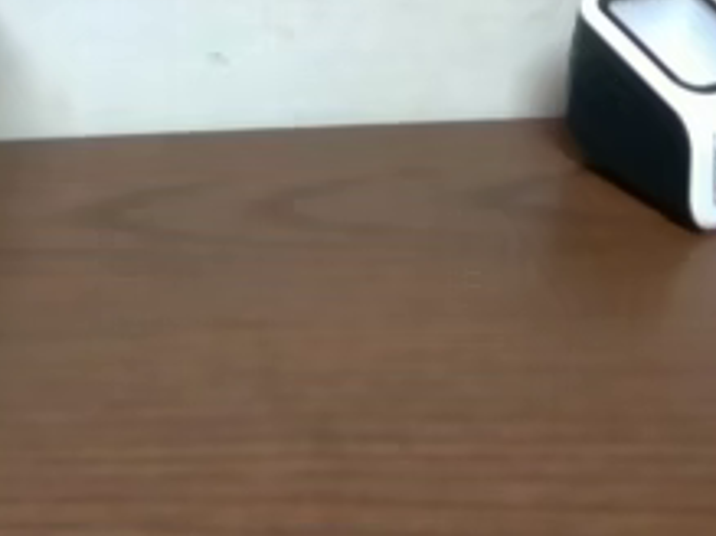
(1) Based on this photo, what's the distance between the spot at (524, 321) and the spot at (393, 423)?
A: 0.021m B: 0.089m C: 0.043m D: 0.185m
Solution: B
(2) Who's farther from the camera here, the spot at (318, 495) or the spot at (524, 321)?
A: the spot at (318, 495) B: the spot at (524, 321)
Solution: B
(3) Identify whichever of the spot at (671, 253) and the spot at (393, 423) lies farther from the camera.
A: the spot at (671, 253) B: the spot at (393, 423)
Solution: A
